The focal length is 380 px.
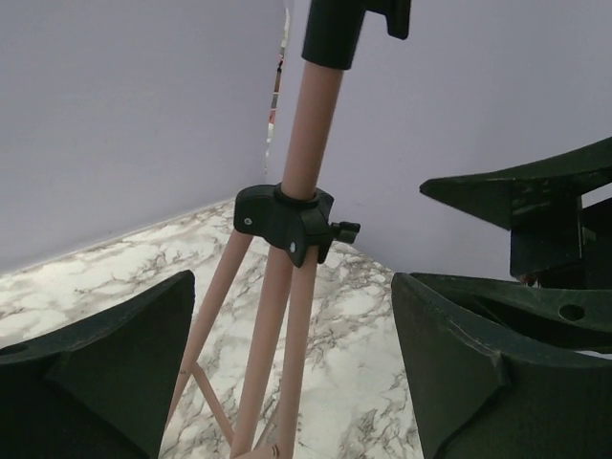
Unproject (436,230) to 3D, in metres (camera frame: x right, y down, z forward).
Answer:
(0.238, -0.006, 0.701)

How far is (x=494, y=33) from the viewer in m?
0.544

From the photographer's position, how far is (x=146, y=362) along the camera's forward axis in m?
0.105

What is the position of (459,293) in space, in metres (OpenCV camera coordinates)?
(0.077, 0.030, 0.192)

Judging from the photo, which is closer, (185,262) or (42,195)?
(42,195)

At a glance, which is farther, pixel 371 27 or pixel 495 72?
pixel 371 27

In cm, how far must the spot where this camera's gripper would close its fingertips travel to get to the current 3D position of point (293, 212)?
5.9

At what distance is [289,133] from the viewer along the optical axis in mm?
842

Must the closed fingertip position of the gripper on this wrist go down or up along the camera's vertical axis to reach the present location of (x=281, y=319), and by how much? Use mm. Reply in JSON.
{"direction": "down", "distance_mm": 40}

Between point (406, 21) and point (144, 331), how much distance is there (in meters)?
0.168

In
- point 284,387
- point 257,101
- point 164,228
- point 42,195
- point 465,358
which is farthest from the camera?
point 257,101

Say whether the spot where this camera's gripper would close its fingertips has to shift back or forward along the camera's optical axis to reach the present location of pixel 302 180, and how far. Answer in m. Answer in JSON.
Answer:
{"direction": "forward", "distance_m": 0.049}

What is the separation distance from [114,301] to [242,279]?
0.638 feet

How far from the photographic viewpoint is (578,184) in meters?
0.209

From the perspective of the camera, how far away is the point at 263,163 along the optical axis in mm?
910

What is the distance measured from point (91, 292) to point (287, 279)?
0.434m

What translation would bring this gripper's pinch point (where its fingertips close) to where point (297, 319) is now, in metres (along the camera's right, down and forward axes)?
(0.000, 0.031, 0.070)

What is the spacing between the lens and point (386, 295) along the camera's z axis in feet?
2.205

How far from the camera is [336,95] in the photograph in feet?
0.589

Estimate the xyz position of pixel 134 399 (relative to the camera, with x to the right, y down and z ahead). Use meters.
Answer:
(-0.046, 0.043, 0.098)

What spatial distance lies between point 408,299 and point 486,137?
1.845ft

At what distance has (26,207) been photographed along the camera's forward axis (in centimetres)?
52.7

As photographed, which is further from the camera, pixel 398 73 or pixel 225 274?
pixel 398 73

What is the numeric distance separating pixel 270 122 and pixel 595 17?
0.597 meters

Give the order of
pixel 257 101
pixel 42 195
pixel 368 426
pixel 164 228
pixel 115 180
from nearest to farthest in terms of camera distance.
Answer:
pixel 368 426 → pixel 42 195 → pixel 115 180 → pixel 164 228 → pixel 257 101

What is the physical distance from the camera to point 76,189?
1.876ft

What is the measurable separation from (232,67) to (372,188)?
357 mm
